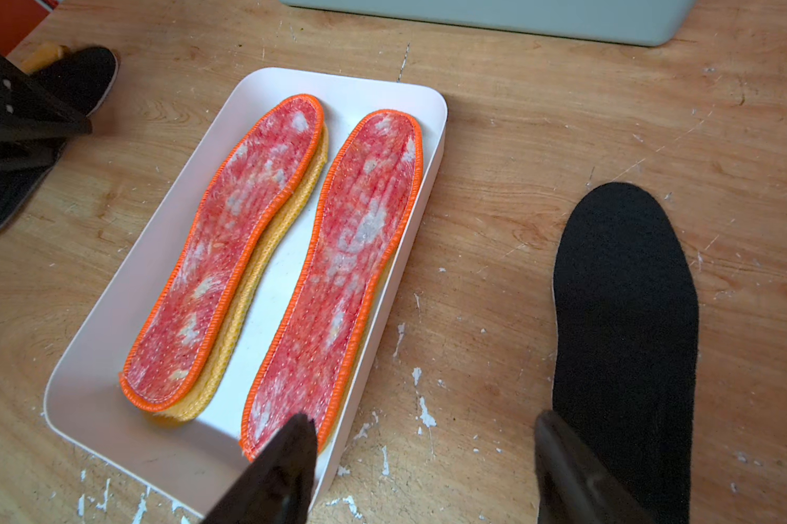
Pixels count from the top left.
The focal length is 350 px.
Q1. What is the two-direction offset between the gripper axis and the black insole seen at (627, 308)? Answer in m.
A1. It's 0.124 metres to the right and 0.049 metres down.

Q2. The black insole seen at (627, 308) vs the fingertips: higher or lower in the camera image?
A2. The black insole seen at (627, 308) is higher in the camera image.

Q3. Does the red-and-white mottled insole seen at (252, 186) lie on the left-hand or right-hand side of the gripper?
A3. Left, no doubt.

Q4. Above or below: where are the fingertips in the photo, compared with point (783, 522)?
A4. In the photo, the fingertips are above point (783, 522).

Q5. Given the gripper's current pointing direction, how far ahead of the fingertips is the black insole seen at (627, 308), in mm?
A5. 111 millimetres forward.

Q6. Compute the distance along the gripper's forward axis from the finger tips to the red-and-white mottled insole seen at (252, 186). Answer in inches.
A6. 7.8 inches.

